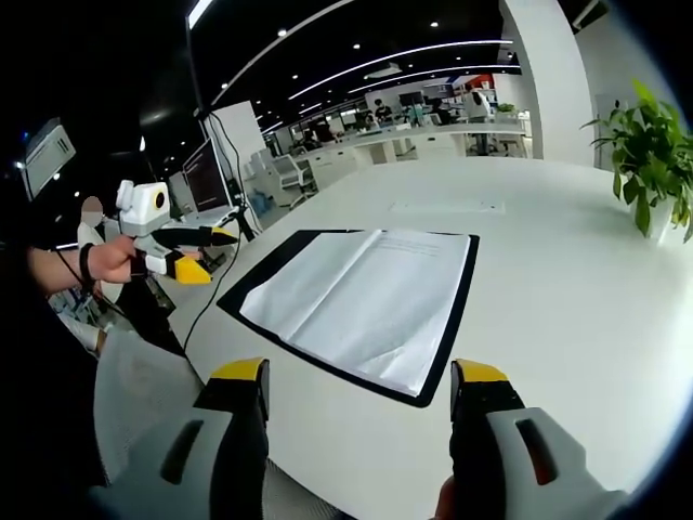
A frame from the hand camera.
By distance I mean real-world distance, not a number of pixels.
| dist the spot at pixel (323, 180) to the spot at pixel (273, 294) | 2.83 m |
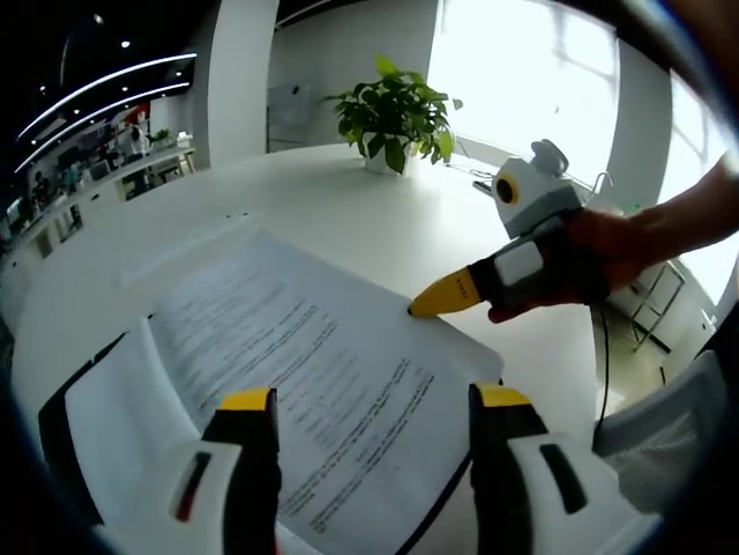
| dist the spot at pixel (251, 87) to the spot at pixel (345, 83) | 1.06 m |
